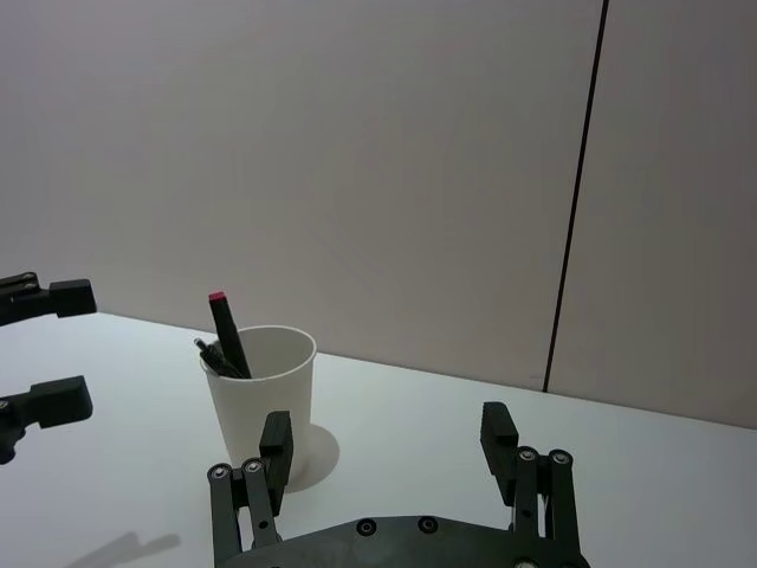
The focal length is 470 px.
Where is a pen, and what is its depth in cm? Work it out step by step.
Position in the image: (230, 342)
Edge pixels: (214, 292), (238, 369)
Span in pixels = sqrt((238 - 214)^2 + (369 - 292)^2) = 81 px
True span ≈ 6.4 cm
Distance = focal length * true span / span in pixels = 470 * 6.4 / 81 = 37.1 cm
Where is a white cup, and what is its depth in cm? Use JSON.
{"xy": [279, 352], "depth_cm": 40.2}
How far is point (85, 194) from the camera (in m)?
0.616
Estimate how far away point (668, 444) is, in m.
0.432
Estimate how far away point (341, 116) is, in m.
0.478
